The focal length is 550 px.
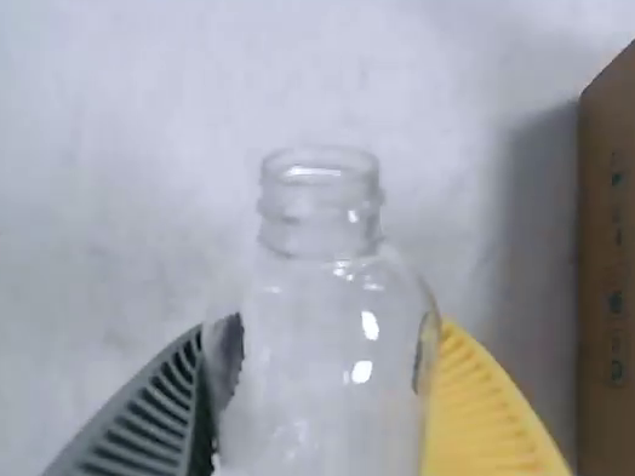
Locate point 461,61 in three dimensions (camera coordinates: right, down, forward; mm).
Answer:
(57, -71, 221)

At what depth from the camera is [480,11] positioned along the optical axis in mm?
226

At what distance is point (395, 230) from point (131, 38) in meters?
0.132

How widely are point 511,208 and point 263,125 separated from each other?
0.100m

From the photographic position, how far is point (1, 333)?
0.197 metres

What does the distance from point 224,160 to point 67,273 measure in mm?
72

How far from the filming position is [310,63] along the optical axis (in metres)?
0.220

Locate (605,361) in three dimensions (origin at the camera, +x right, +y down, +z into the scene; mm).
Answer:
(95, 41, 184)

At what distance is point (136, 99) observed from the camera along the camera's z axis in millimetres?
216

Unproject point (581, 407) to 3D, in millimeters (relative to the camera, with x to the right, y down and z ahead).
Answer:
(92, 59, 193)

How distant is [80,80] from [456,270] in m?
0.165

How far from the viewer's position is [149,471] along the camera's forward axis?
0.269 feet

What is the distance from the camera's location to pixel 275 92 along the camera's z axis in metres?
0.218

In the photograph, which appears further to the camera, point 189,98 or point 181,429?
point 189,98

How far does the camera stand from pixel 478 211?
208 mm

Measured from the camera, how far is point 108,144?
212 millimetres

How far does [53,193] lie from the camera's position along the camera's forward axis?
0.683 ft

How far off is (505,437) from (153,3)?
21.2 centimetres

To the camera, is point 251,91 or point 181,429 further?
point 251,91

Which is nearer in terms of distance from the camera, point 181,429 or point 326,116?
point 181,429

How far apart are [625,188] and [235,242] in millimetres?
136
